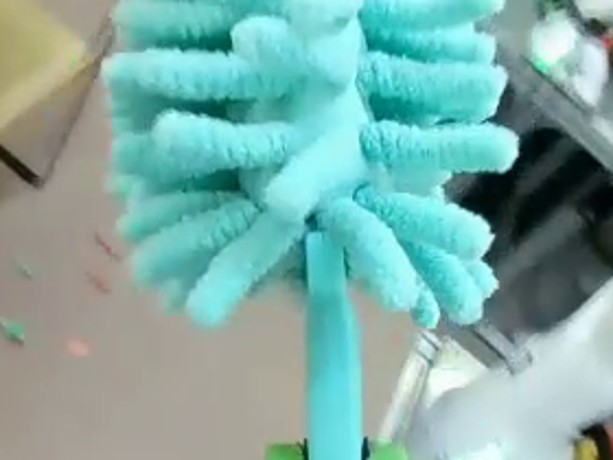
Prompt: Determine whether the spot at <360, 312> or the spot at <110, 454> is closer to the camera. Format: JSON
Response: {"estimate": "spot at <110, 454>"}

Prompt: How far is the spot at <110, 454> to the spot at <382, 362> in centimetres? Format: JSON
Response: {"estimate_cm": 30.4}

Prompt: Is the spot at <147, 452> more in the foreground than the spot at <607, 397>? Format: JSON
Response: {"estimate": true}

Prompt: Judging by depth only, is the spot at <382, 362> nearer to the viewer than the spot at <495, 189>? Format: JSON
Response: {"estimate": true}

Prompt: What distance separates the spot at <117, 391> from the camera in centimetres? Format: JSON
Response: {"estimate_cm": 60.7}

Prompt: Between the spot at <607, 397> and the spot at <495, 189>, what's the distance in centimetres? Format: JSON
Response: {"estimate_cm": 173.3}

